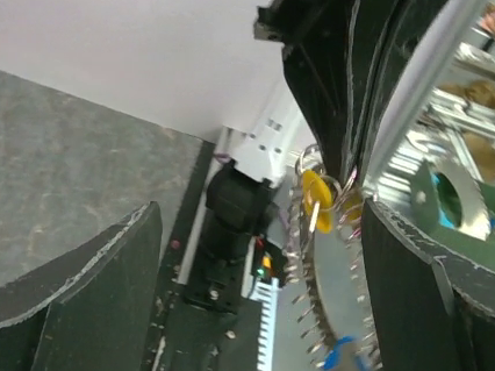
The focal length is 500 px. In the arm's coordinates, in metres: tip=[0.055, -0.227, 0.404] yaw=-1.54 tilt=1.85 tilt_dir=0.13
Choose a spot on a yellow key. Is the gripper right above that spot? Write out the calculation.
Yellow key: pixel (316, 198)
Spot straight below the gripper: below the picture
Offset right in the picture ≈ 0.049 m
Offset up in the picture ≈ 0.089 m
Picture right, in the arm's axes = (cos(yaw), sin(yaw)) = (cos(-1.54), sin(-1.54)) = (0.031, -1.000)
Picture up, in the arm's axes = (-sin(yaw), cos(yaw)) = (1.000, 0.031)
Move = offset right × picture right + offset up × picture up = 0.049 × (0.031, -1.000) + 0.089 × (1.000, 0.031) = (0.091, -0.046) m
Goal = tip + move = (0.055, -0.227) + (0.091, -0.046) = (0.146, -0.273) m
Distance to move = √(0.091² + (-0.046)²) = 0.102 m
Lined up (within 0.02 m)? 0.102 ≥ 0.02, so no
